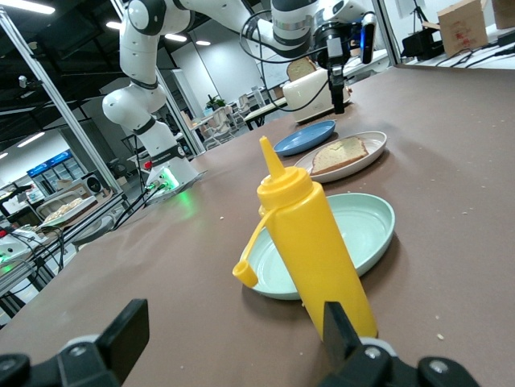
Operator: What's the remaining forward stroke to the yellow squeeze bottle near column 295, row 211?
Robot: ~3.9 cm
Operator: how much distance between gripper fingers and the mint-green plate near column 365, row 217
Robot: ~27.7 cm
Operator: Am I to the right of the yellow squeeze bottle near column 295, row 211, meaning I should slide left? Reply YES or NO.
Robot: NO
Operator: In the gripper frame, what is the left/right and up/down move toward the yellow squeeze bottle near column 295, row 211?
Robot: 3.4 cm to the right, then 4.5 cm up
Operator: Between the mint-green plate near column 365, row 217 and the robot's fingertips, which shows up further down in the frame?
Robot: the robot's fingertips
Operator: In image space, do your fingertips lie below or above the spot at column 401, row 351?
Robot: above
